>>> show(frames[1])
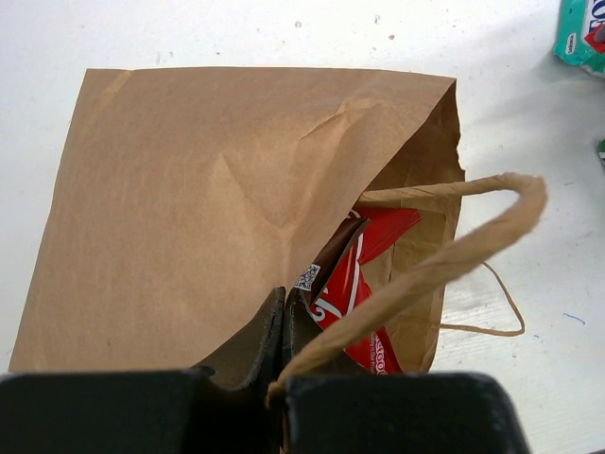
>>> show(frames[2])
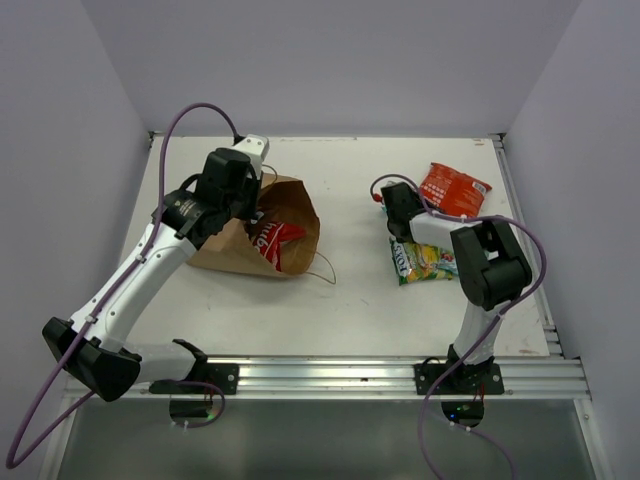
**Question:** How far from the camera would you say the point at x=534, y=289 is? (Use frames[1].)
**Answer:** 0.392 m.

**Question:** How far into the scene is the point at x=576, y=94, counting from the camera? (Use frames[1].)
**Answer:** 0.404 m.

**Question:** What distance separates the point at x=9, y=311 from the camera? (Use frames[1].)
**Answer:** 0.411 m.

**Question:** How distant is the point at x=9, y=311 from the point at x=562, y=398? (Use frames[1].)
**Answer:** 0.612 m.

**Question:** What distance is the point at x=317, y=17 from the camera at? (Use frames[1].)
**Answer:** 0.421 m.

